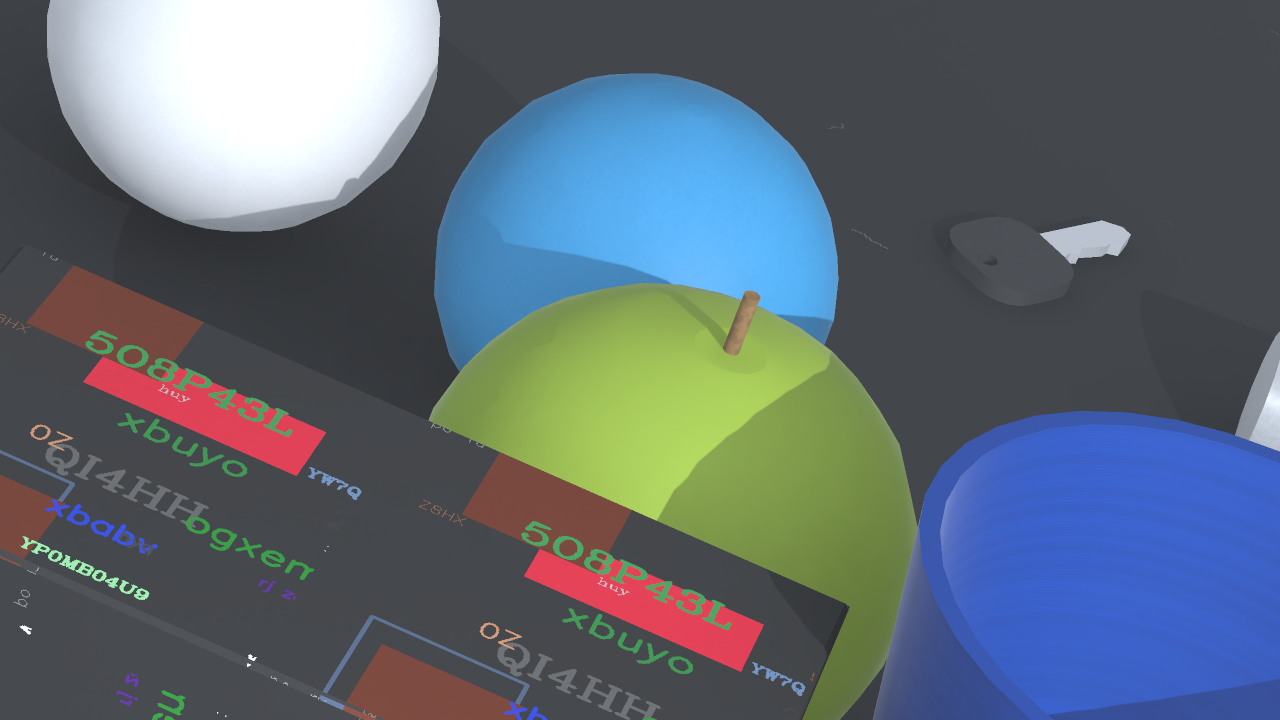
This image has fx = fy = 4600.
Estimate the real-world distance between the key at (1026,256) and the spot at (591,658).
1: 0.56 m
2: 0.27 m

2

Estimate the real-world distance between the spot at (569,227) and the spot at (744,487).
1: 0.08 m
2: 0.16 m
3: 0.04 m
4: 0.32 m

1

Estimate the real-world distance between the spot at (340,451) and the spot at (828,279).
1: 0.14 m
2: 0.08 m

1

